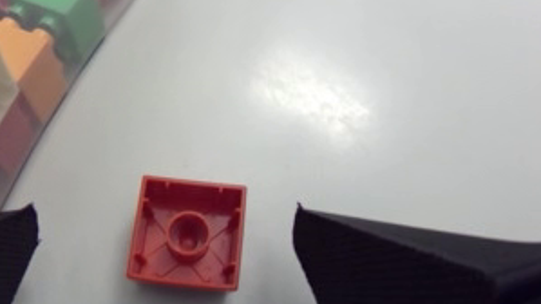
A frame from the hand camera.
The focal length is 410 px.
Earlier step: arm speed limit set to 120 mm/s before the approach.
### What's the depth to the red brick @ (189, 232)?
12.1 cm

### Nearer to camera: the spot at (357, 55), or the spot at (113, 236)?
the spot at (113, 236)

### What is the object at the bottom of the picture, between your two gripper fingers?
It is a red plastic toy brick lying upside down.

### How far into the scene is the spot at (73, 263), counting from the camera?
12.4 cm

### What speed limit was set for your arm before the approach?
It was set to 120 mm/s.

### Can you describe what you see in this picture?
A hollow red plastic toy brick lies upside down on a shiny white surface between two black gripper fingers, with colourful bricks behind clear plastic in the top left corner.

### Can you tell how far the spot at (160, 66) is from the camera?
16.0 cm

